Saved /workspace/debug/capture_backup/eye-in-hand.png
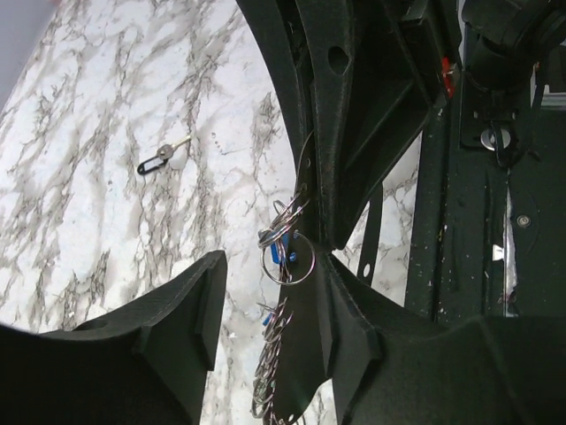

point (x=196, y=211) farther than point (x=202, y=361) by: 13.3 inches
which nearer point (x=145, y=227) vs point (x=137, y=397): Point (x=137, y=397)
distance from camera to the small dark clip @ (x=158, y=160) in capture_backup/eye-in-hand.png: 19.3 inches
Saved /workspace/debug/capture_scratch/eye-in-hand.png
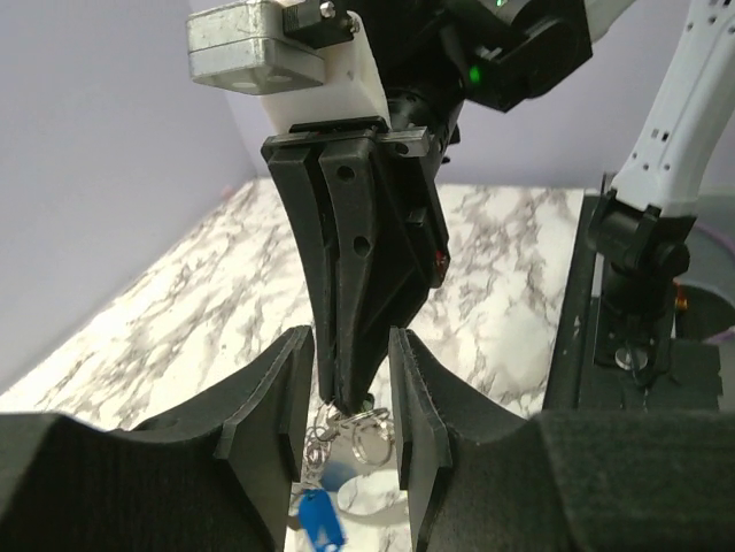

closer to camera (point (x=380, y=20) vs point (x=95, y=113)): Point (x=380, y=20)
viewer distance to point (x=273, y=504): 3.9 inches
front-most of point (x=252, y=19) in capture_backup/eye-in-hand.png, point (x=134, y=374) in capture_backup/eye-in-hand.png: Point (x=134, y=374) in capture_backup/eye-in-hand.png
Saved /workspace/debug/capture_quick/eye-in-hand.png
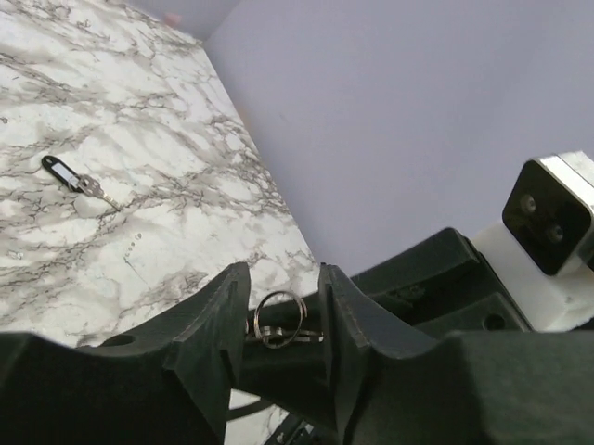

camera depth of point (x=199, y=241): 19.1 inches
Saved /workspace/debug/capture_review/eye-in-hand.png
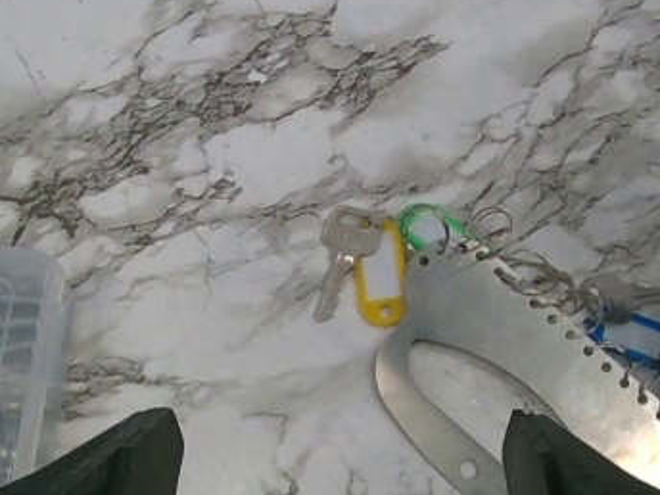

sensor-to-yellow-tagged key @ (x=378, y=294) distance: 12.8 inches
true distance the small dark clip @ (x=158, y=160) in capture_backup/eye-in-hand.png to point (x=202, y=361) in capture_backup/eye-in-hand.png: 16.8 inches
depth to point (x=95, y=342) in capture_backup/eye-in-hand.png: 1.9 inches
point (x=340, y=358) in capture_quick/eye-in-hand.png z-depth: 3.4 inches
